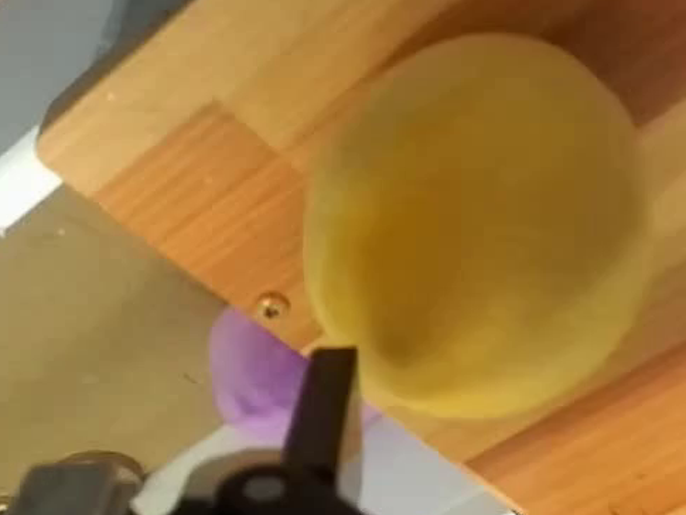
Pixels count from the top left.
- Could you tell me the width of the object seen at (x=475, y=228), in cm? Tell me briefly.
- In reality, the object seen at (x=475, y=228) is 6.0 cm wide.
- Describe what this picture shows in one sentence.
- A rounded yellow object lies over a striped wooden board, with a purple object partly visible by the board's edge and dark gripper parts at the bottom.
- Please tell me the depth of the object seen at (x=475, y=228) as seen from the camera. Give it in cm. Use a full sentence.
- The camera is separated from the object seen at (x=475, y=228) by 16.5 cm.
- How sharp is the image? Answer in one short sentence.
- The image is soft and blurry, especially around the yellow object.
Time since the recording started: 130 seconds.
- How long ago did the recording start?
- 130 seconds ago
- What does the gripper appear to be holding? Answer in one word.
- Nothing
